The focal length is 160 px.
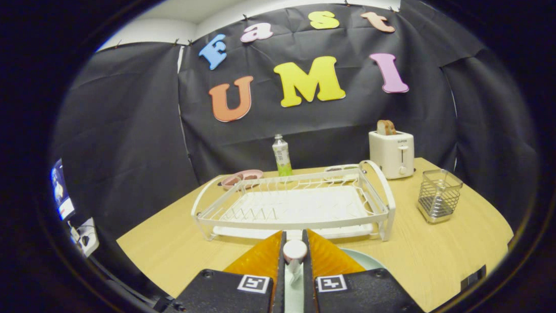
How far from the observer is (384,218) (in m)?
0.20

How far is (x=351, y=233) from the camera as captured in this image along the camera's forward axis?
0.805ft

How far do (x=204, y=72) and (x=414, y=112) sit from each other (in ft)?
4.40

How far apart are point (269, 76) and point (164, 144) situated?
31.02 inches

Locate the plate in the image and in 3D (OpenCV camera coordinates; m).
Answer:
(368,259), at (0.124, 0.166, 0.158)

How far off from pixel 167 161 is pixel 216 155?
34.3cm

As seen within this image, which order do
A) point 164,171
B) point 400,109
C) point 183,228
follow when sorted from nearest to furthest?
point 183,228
point 400,109
point 164,171

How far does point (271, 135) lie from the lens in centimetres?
86.5

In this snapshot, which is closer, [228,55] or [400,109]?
[400,109]

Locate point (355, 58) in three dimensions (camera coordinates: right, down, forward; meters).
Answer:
(0.402, -0.642, 0.668)

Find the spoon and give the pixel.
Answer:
(294,251)

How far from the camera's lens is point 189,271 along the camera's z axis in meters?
0.19

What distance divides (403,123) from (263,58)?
0.89m

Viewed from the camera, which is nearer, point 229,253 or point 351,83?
point 229,253

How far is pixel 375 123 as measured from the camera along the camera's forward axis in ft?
2.32

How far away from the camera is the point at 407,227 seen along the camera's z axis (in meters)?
0.22

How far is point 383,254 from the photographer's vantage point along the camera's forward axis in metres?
0.18

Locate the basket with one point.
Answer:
(439, 194)

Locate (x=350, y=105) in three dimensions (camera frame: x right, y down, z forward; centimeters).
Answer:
(35.6, -30.5, 73.0)

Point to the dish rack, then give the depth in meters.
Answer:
(291,204), 0.432 meters

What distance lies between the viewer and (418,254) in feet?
0.45

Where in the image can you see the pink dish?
(243,176)
